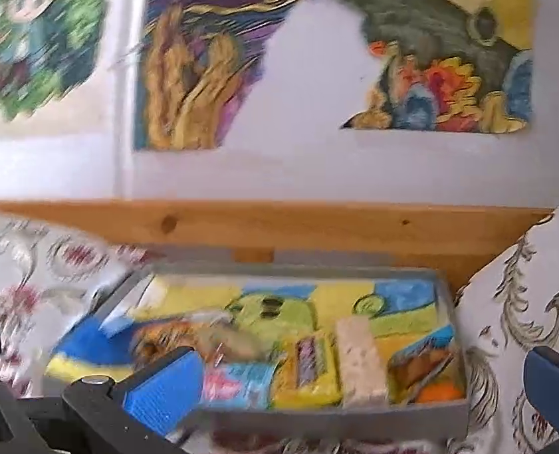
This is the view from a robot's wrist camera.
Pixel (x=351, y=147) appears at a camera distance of 24.4 in.
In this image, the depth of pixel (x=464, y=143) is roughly 23.1 in.
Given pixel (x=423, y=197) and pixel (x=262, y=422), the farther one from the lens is pixel (x=423, y=197).
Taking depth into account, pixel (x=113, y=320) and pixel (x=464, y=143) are 18.3 in apart.
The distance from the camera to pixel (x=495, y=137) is 22.7 in.
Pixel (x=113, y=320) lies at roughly 20.0 in from the camera.
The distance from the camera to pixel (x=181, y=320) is 21.3 in.
